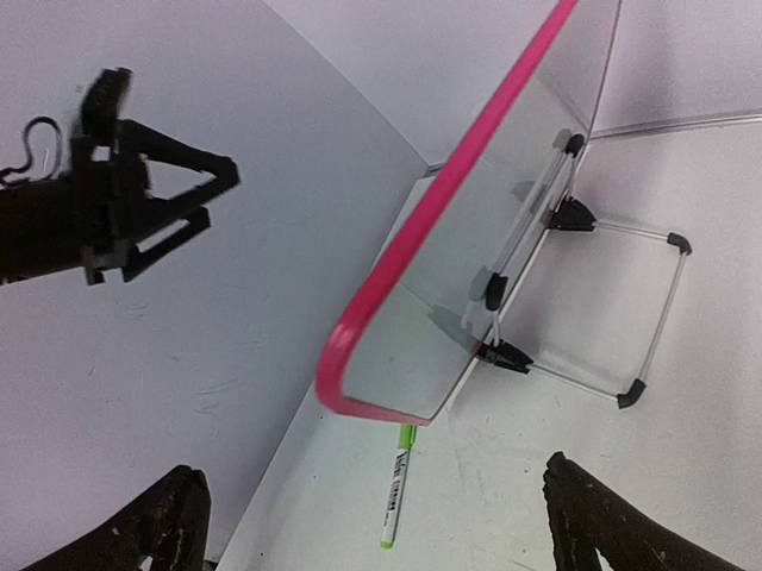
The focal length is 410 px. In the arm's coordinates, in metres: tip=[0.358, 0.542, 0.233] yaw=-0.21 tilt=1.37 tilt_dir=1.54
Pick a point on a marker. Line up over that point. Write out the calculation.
Marker: pixel (395, 502)
Where the gripper would land: (600, 550)
Offset right in the picture ≈ -0.170 m
Offset up in the picture ≈ 0.087 m
Picture right, in the arm's axes = (cos(yaw), sin(yaw)) = (cos(-0.21), sin(-0.21)) = (0.978, -0.208)
Picture up, in the arm's axes = (-sin(yaw), cos(yaw)) = (0.208, 0.978)
Move = offset right × picture right + offset up × picture up = -0.170 × (0.978, -0.208) + 0.087 × (0.208, 0.978) = (-0.148, 0.120) m
Target = tip + move = (0.358, 0.542) + (-0.148, 0.120) = (0.210, 0.662) m
Distance to move = √((-0.148)² + 0.120²) = 0.191 m
Lined up before moving (within 0.02 m)? 0.191 ≥ 0.02, so no
